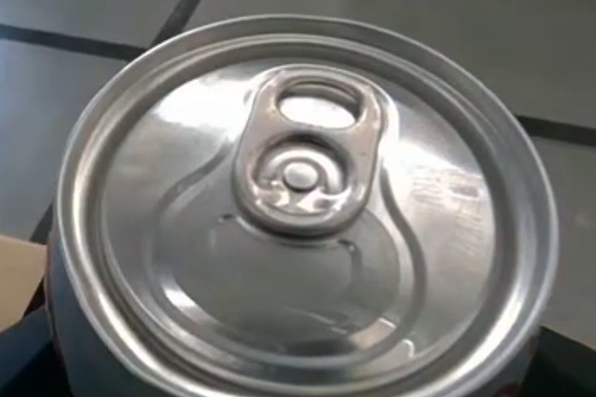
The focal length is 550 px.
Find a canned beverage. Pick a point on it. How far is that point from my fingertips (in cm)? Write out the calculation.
Where the fingertips would meet: pixel (269, 310), depth ≈ 11.0 cm
Canned beverage: pixel (306, 240), depth ≈ 7.3 cm
Ahead = object depth - fingertip depth = 7.3 - 11.0 = -3.7 cm
Right of the fingertips ≈ 0.2 cm
Down from the fingertips ≈ -1.6 cm
Distance = sqrt(ahead^2 + right^2 + down^2) = sqrt((-3.7)^2 + 0.2^2 + (-1.6)^2) = 4.0 cm
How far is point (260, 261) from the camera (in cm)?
7.2
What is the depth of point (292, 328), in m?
0.07
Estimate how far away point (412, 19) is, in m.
1.76
